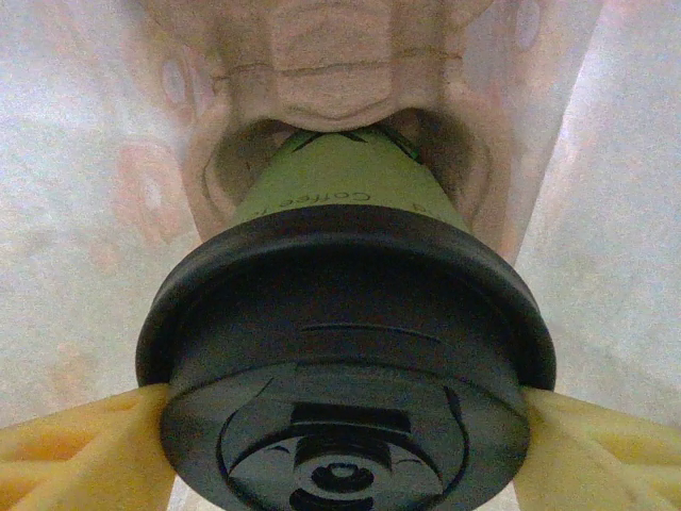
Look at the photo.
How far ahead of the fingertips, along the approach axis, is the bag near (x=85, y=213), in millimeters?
27 mm
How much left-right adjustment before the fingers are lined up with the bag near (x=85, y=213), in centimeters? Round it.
Left by 6 cm
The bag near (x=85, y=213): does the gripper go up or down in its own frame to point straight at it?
Up
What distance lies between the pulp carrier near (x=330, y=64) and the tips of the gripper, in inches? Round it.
4 in
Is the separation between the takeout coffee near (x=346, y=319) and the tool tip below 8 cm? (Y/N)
Y
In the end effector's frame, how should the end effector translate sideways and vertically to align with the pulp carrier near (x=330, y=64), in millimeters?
Left by 4 mm; up by 68 mm
